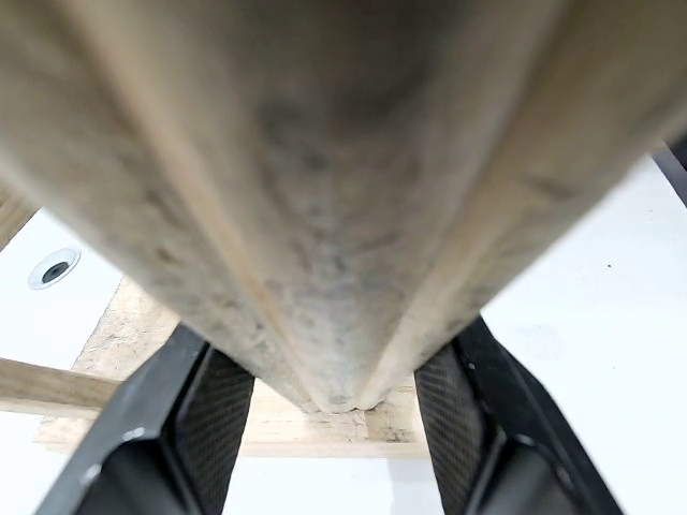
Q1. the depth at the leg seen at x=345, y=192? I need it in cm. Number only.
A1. 3.4

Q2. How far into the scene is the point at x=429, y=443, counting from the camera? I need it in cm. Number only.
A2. 7.4

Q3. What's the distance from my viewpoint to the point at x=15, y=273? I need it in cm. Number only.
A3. 31.0

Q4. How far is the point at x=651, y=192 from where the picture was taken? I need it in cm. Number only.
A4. 24.4

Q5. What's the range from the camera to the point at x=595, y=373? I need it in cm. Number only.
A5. 17.1

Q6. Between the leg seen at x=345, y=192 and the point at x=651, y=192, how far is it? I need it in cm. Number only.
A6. 31.7

